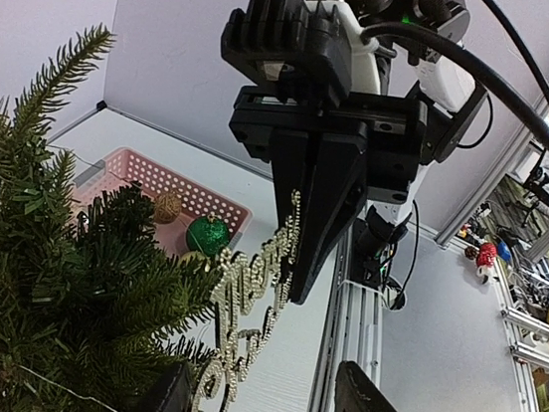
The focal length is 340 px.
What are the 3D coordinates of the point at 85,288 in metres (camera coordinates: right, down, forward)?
(-0.108, 0.047, 0.169)

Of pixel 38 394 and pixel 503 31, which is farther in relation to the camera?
pixel 503 31

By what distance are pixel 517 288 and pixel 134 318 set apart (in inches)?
130.32

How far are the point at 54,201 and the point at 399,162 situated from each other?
17.4 cm

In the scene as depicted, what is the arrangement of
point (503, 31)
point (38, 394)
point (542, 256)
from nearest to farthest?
point (38, 394), point (503, 31), point (542, 256)

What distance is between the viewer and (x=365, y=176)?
0.168 meters

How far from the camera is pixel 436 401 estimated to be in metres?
0.514

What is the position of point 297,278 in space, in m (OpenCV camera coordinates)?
(0.011, 0.033, 0.152)

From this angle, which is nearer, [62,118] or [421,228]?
[62,118]

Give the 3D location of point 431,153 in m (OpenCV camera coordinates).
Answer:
(0.218, -0.072, 0.434)

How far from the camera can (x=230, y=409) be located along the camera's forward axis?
0.415 meters

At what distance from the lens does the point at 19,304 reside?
0.124m

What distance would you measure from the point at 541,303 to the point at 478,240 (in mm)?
1141

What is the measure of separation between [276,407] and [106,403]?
0.365m

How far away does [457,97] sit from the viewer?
372 mm

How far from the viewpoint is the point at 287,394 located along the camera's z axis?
463 millimetres

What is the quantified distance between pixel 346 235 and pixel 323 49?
732 millimetres

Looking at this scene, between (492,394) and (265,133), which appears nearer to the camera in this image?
(265,133)

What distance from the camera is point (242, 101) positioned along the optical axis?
170mm

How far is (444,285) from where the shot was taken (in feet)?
2.532

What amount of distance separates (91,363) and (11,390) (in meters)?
0.051

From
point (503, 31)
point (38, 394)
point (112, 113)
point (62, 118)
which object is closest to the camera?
point (38, 394)

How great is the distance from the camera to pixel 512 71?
596 millimetres
